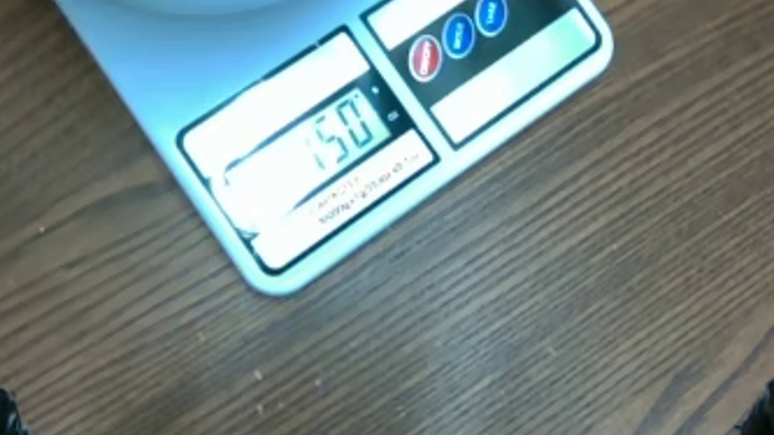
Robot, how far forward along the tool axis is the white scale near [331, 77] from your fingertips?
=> Around 0.166 m
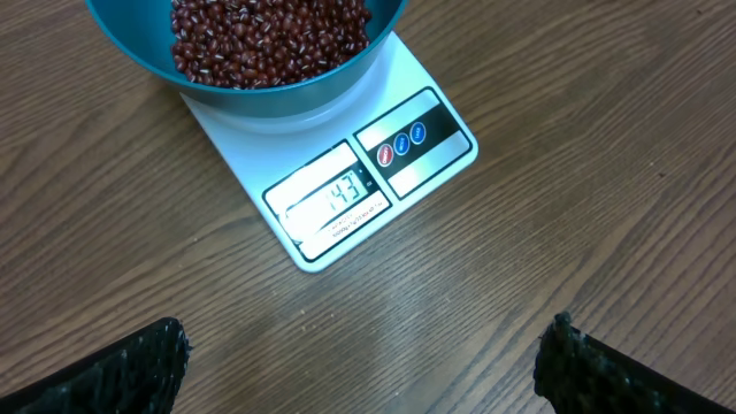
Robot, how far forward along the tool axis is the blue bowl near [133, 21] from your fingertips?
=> Around 0.158 m
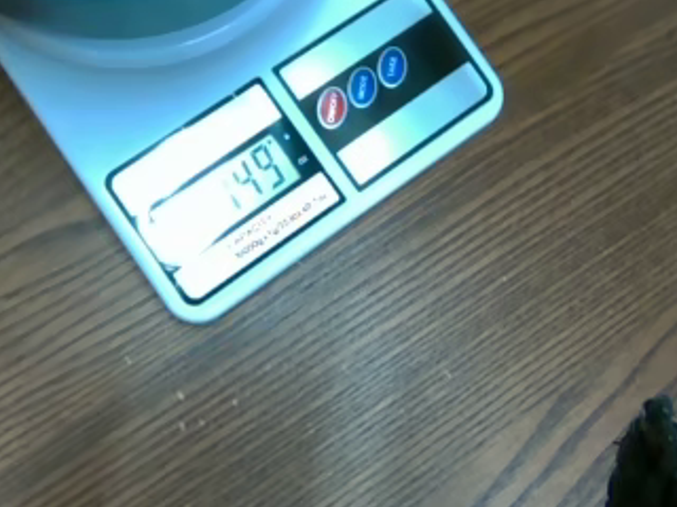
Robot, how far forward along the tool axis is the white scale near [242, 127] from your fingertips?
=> Around 0.165 m
